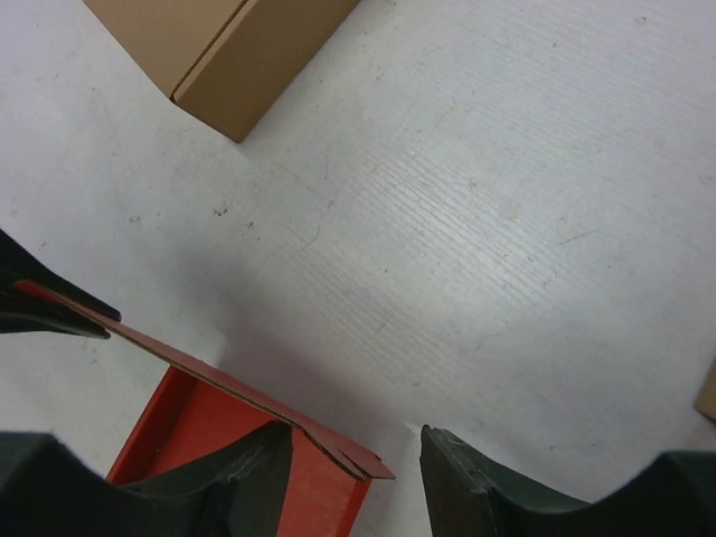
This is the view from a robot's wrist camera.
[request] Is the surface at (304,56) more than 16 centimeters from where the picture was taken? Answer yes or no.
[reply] yes
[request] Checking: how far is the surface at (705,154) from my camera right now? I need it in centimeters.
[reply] ~19.6 centimeters
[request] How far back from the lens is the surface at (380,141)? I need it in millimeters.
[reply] ~256 millimeters
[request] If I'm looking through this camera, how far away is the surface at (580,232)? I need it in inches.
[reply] ~8.3 inches
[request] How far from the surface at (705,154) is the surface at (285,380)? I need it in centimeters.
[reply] ~23.9 centimeters
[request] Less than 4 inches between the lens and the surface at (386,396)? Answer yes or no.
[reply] no
